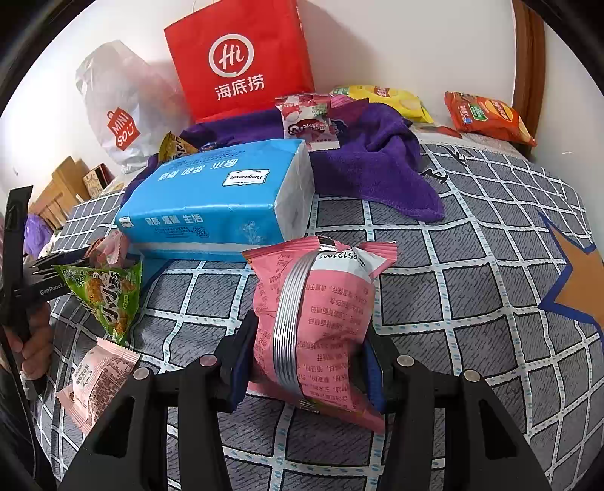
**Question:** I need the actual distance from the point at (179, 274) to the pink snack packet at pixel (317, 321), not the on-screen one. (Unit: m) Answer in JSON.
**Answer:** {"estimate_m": 0.138}

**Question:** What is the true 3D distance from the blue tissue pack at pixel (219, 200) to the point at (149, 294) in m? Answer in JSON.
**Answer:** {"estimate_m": 0.107}

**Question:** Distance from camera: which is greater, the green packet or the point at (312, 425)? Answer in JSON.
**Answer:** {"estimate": "green packet"}

